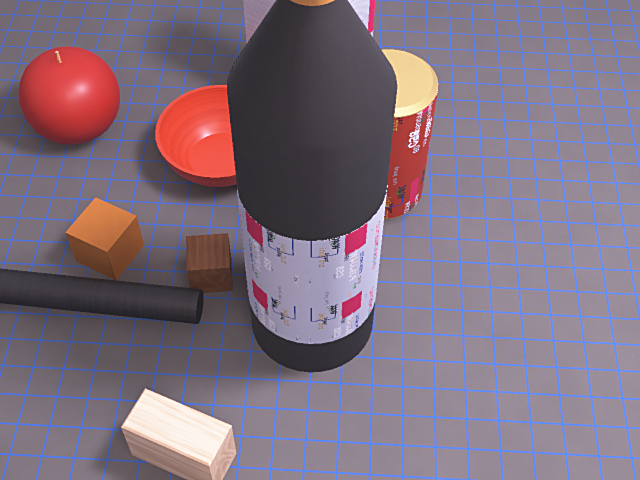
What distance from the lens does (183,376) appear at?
62.8cm

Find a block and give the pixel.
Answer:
[179, 438]

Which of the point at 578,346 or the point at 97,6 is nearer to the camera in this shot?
the point at 578,346

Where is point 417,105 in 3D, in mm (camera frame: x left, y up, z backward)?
(-66, 91, -614)

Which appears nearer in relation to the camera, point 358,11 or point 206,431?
point 206,431

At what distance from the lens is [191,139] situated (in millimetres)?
748

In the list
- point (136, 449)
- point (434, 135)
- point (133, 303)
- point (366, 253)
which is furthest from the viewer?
point (434, 135)

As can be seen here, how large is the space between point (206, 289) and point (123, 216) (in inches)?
3.18

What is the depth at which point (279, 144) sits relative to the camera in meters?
0.45

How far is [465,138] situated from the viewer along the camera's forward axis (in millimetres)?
760

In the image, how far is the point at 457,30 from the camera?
2.754 feet

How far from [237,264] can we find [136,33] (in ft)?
0.91

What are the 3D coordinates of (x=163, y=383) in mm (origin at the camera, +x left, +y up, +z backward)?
(108, -99, -624)

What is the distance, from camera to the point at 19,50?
82.0 cm

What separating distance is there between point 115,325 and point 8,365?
0.253 ft

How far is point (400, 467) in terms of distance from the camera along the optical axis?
0.59 m

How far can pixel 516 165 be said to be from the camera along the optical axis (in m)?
0.74

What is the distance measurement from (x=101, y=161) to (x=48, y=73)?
0.08 metres
